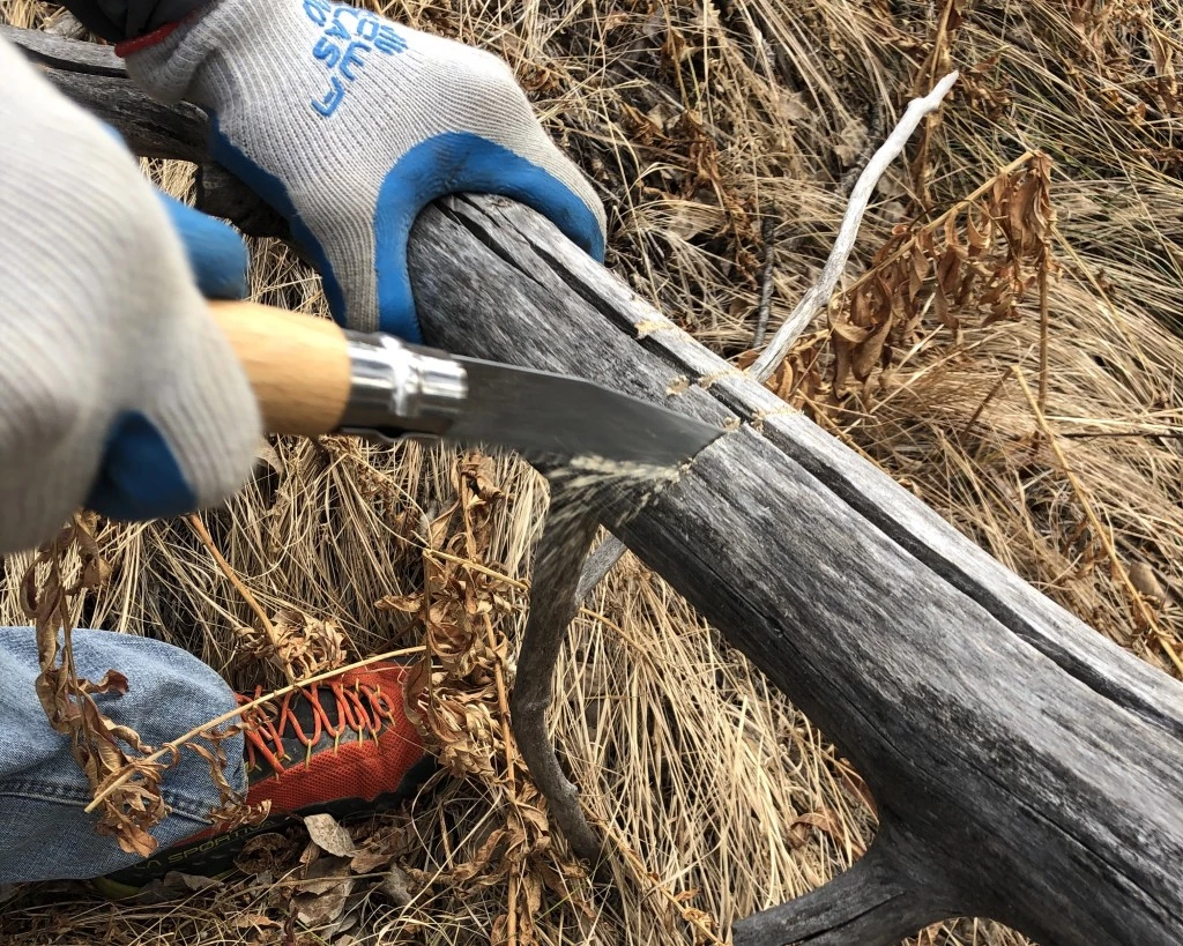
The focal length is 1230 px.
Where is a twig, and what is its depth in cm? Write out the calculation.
Location: (811, 296)
Opposite edges: (585, 597), (953, 72)
Apparent size = √((953 − 585)² + (597 − 72)²) = 641 px
True size ≈ 35.7 cm
Depth = focal length × true size / apparent size = 1230 × 35.7 / 641 = 68.5 cm
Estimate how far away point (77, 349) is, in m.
0.360
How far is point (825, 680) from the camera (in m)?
0.466
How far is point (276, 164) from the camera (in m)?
0.543
